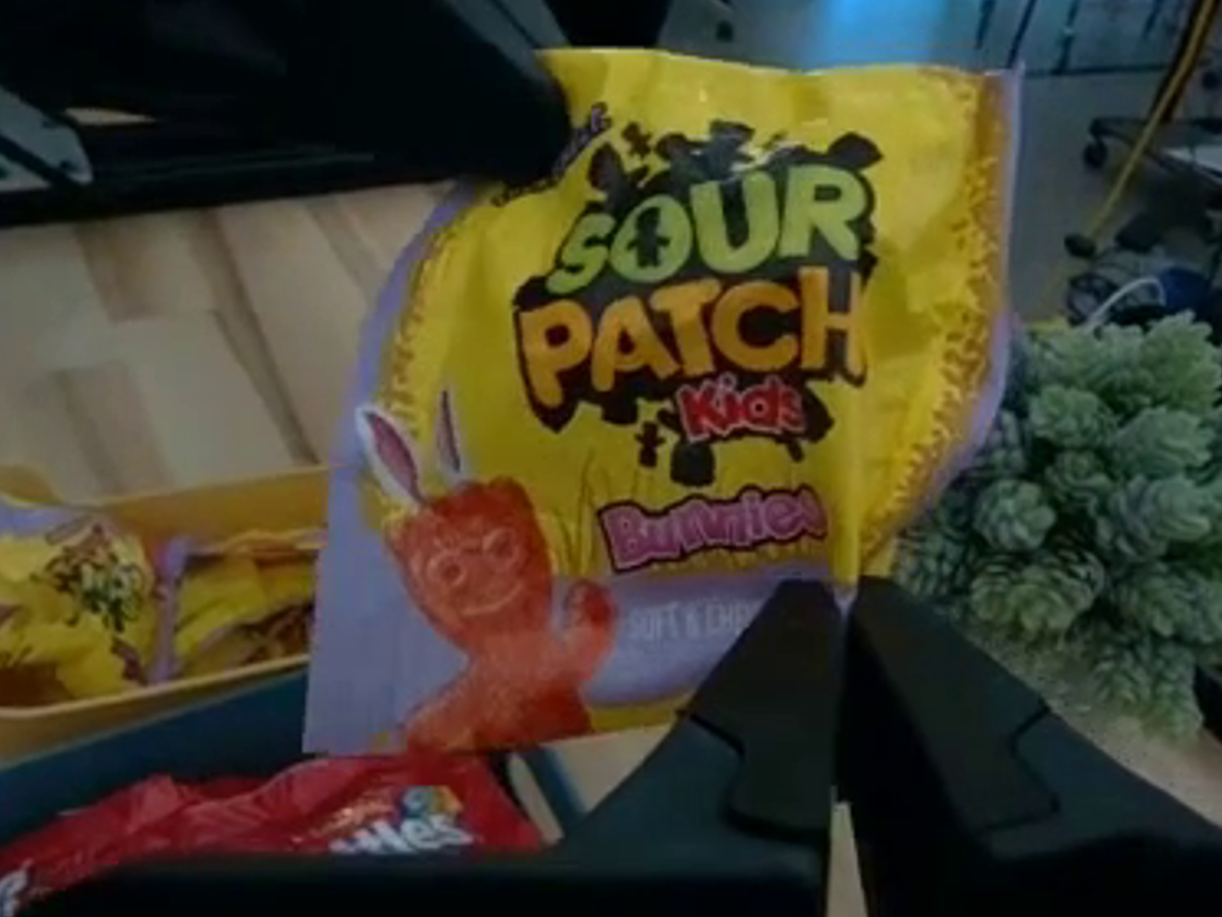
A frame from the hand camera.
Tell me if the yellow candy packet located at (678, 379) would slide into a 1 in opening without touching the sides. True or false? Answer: false
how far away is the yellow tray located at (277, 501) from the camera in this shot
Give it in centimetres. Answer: 36.2 cm
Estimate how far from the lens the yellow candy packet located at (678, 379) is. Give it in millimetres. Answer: 106 mm
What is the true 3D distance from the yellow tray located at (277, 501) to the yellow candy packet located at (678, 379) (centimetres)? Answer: 29.4 cm
